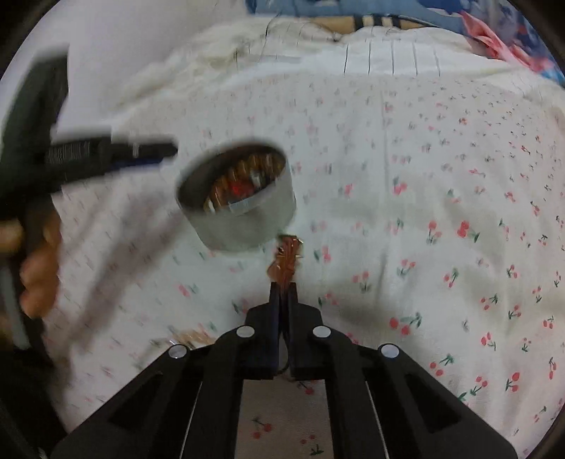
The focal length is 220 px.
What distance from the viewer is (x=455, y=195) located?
0.13 meters

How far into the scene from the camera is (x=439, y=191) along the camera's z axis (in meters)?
0.14

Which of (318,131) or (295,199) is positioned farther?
(318,131)

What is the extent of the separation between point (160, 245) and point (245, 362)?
0.575 feet

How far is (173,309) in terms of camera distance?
0.15 meters

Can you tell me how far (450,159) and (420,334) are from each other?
0.17 m

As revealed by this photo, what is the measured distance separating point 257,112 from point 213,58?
1.672ft

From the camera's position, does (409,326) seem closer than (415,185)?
Yes

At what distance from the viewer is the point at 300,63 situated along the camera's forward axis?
401mm

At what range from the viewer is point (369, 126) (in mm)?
212

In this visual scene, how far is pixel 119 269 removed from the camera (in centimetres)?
20.3

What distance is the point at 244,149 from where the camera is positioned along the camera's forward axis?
197mm

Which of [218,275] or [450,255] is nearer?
[450,255]

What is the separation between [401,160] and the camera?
170 millimetres

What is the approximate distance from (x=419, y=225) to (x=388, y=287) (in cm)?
5.8

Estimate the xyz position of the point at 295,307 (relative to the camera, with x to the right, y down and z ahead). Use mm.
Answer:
(6, 33, 97)

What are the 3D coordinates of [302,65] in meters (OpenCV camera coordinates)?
(0.045, -0.404, 0.392)

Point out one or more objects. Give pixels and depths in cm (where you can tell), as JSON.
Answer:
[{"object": "ring bracelet", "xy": [190, 337]}, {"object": "tin", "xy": [244, 219], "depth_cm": 14.9}, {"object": "brown pendant", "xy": [286, 261], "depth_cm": 14.7}]
